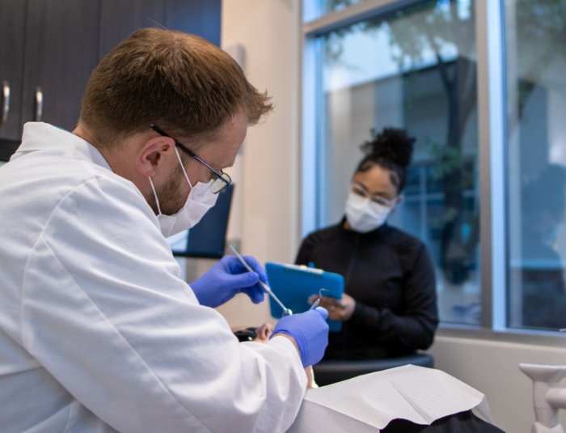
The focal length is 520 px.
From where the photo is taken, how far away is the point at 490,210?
2.11 m

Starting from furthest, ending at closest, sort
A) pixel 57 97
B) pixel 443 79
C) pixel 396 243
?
1. pixel 443 79
2. pixel 396 243
3. pixel 57 97

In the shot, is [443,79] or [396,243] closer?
[396,243]

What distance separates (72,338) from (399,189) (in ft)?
5.40

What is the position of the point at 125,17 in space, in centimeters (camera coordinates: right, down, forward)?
(-59, -74, 195)

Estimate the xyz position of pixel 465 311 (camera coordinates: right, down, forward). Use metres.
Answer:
(0.83, 0.43, 2.38)

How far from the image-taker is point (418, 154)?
2625 mm

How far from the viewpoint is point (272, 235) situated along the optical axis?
271 cm

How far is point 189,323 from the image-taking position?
73 cm

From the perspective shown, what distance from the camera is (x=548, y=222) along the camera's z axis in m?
2.16

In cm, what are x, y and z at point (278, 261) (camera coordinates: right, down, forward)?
(-2, 23, 267)

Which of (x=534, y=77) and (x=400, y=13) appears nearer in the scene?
(x=534, y=77)

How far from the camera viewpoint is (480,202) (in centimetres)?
215

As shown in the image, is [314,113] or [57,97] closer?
[57,97]

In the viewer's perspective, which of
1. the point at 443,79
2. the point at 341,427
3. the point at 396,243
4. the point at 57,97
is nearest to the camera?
the point at 341,427

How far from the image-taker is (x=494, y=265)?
6.96 feet

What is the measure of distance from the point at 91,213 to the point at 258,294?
2.40ft

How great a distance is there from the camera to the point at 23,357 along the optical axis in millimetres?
707

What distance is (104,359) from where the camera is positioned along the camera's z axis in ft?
2.23

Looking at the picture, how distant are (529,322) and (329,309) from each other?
905 mm

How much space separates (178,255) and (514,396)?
144cm

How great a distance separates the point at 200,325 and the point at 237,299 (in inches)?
78.1

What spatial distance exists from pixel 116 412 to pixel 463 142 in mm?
2128
